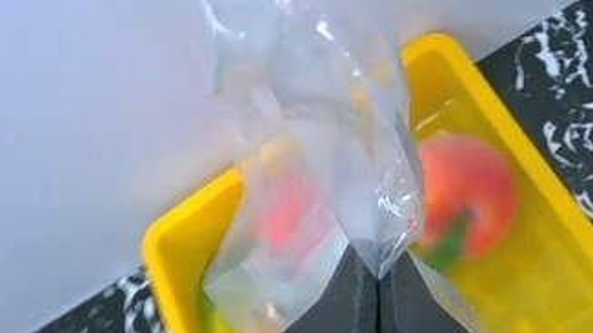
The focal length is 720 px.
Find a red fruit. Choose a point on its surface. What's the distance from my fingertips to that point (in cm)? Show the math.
Where the fingertips would meet: at (377, 261), depth ≈ 14.9 cm
Red fruit: at (470, 182), depth ≈ 41.4 cm
Forward = object depth - fingertip depth = 41.4 - 14.9 = 26.5 cm
Right of the fingertips ≈ 5.1 cm
Down from the fingertips ≈ -1.1 cm
Distance = sqrt(forward^2 + right^2 + down^2) = sqrt(26.5^2 + 5.1^2 + (-1.1)^2) = 27.0 cm
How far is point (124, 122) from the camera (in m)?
0.421
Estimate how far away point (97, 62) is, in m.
0.376
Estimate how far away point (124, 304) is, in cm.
53.5
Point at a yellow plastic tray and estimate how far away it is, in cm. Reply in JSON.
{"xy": [562, 310], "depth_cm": 41.6}
